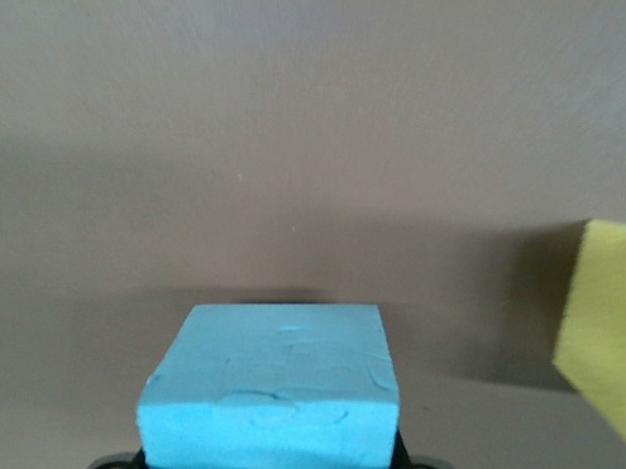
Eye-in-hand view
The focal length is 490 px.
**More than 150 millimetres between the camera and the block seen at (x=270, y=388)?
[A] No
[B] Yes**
A

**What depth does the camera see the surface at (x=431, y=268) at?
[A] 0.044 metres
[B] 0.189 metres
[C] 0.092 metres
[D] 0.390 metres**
B

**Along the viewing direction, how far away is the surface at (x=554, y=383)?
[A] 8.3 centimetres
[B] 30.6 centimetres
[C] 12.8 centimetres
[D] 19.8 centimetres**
D

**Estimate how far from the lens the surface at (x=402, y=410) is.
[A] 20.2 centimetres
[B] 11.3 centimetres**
A

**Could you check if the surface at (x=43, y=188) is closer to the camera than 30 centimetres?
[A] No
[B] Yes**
B

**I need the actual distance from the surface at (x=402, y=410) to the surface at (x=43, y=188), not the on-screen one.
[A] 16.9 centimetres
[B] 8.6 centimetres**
A

